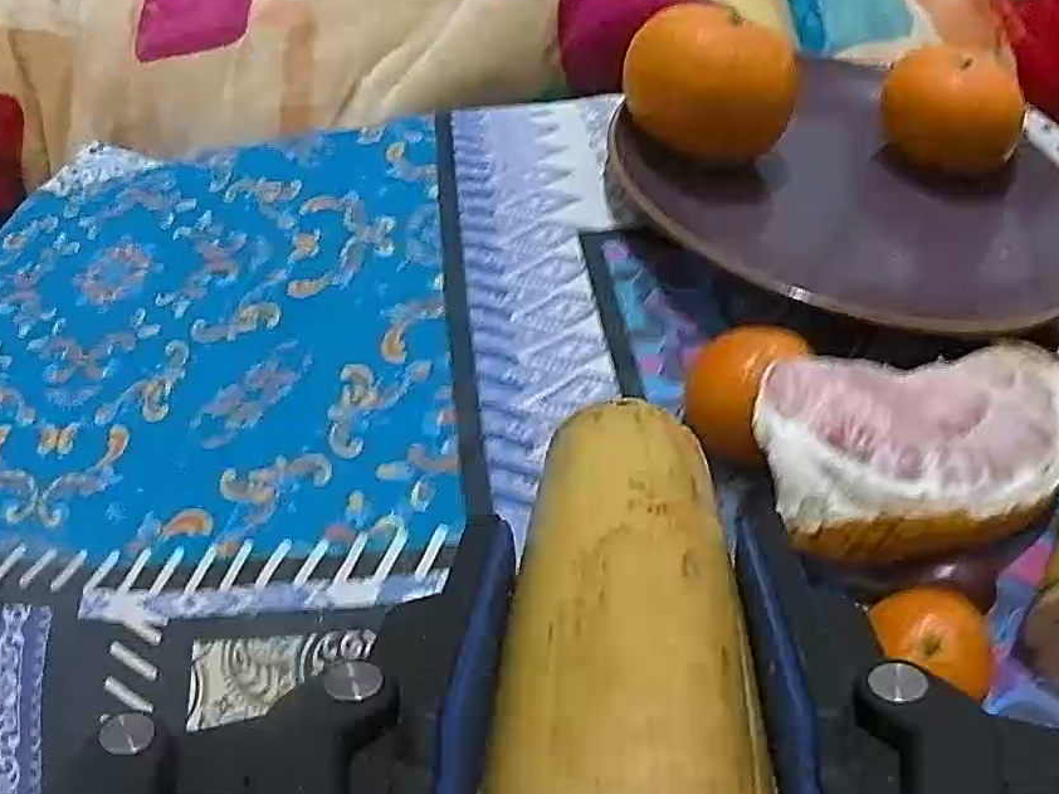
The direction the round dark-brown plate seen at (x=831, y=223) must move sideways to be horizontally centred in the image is left.
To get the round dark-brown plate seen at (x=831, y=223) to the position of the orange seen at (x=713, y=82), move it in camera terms 1.8 in left, 1.8 in up and 0.8 in back.
